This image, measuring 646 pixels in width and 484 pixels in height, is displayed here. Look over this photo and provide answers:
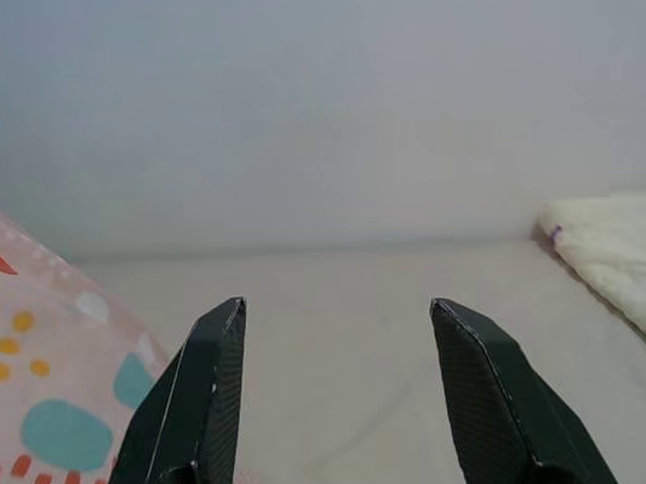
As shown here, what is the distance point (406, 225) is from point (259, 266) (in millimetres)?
276

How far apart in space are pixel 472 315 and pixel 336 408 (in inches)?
19.80

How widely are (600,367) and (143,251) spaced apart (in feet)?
2.397

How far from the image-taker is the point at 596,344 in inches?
26.50

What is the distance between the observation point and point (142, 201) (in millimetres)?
831

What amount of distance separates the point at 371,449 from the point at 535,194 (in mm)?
592

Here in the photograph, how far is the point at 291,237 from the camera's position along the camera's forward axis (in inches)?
34.89

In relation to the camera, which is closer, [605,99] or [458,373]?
[458,373]

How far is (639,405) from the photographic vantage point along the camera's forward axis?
57.1cm

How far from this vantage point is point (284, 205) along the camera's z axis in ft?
2.814

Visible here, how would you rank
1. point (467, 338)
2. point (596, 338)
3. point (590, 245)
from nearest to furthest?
point (467, 338)
point (596, 338)
point (590, 245)

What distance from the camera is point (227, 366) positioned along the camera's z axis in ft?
0.288

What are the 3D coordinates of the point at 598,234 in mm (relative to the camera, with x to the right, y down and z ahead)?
(460, -13, 836)

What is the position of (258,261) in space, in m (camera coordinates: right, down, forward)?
(-0.113, 0.035, 0.864)

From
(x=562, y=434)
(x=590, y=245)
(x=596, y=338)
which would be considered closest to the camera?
(x=562, y=434)

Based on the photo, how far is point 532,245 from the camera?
0.907 metres

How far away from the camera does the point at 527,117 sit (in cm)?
84.1

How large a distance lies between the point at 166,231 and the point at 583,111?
0.747 metres

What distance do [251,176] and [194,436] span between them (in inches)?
30.77

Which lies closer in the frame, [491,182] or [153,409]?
[153,409]

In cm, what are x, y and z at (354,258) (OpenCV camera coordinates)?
(5.6, 2.9, 87.4)

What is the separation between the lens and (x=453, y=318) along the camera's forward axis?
0.098m

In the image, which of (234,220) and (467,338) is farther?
(234,220)
